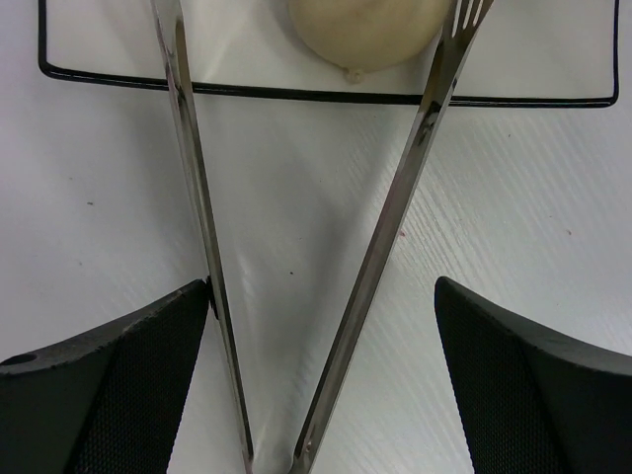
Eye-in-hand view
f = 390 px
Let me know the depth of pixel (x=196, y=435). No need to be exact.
183 mm
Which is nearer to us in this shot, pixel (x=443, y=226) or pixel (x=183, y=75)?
pixel (x=183, y=75)
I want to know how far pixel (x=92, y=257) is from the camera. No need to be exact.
166 mm
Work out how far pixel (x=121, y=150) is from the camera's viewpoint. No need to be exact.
160 mm
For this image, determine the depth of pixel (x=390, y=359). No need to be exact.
185 mm
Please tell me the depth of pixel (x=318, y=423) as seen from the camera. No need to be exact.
187 mm
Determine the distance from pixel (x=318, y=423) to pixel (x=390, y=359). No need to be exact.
47 mm
